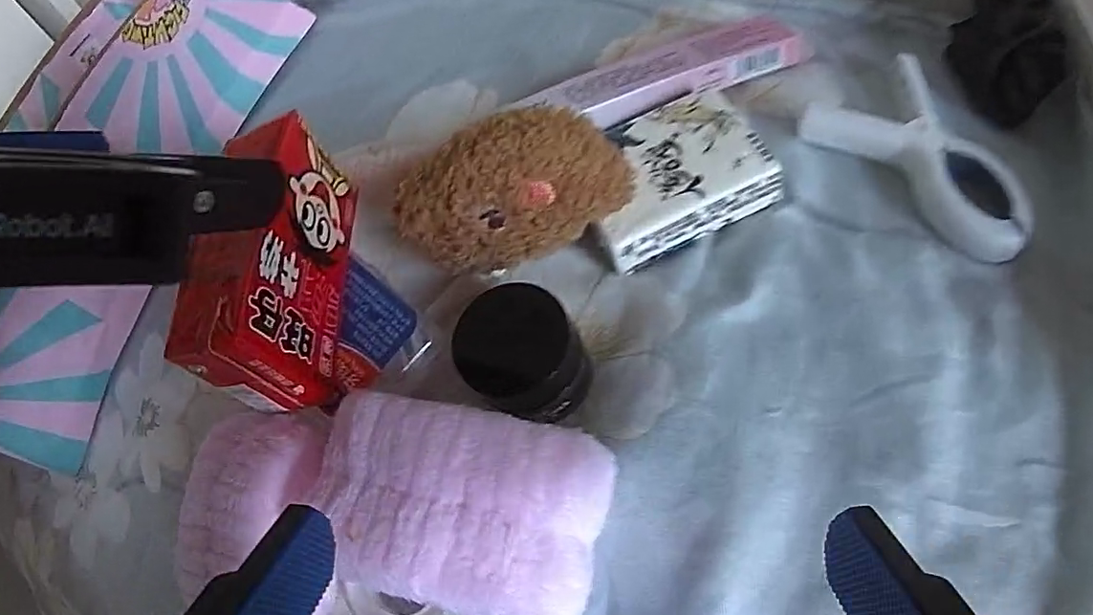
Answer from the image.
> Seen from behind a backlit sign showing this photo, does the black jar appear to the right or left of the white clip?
right
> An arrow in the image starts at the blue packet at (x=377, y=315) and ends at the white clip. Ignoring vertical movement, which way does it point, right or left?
right
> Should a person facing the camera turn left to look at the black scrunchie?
yes
